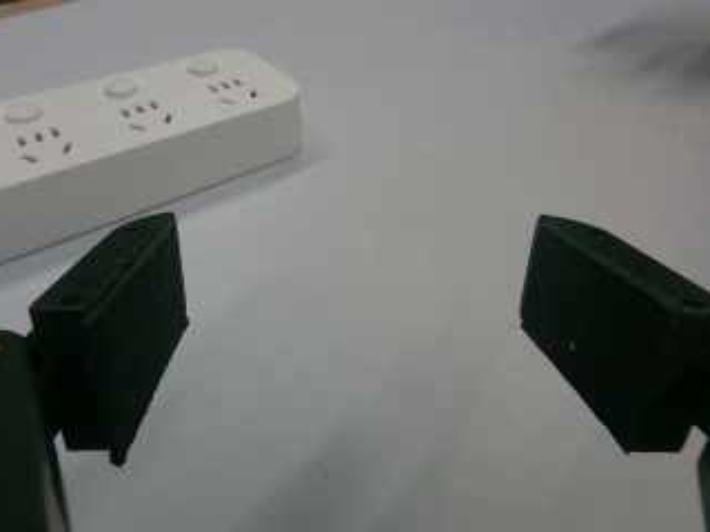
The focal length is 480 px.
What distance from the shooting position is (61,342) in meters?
0.068

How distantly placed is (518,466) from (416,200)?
122mm

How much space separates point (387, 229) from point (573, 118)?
16.5 centimetres

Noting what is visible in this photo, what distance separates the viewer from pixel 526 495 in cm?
12.7

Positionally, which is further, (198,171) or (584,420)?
(198,171)

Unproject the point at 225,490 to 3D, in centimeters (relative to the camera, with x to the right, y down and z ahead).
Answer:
(-3.3, 5.8, 12.0)

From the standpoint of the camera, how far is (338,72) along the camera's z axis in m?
0.318

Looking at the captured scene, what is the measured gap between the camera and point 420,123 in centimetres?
27.6

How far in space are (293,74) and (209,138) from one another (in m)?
0.132

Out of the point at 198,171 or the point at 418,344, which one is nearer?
the point at 418,344

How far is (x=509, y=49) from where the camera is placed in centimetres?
37.3

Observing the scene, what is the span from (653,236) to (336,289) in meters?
0.142

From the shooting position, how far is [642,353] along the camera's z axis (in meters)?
0.079

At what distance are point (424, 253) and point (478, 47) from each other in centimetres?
25.2

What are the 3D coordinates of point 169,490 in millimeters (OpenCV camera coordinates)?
(-47, 57, 119)

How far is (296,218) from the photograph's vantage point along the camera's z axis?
204 mm

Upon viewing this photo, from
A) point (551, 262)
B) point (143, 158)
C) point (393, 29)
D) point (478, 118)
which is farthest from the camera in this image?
point (393, 29)

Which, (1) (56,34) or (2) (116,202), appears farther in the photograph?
(1) (56,34)

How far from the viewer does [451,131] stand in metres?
0.270

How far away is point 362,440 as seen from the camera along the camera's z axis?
0.134m

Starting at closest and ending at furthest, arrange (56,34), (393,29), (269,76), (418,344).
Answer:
(418,344) < (269,76) < (56,34) < (393,29)

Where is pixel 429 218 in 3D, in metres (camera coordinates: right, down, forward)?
(0.032, -0.021, 0.211)

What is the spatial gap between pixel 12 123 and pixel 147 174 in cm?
6.0
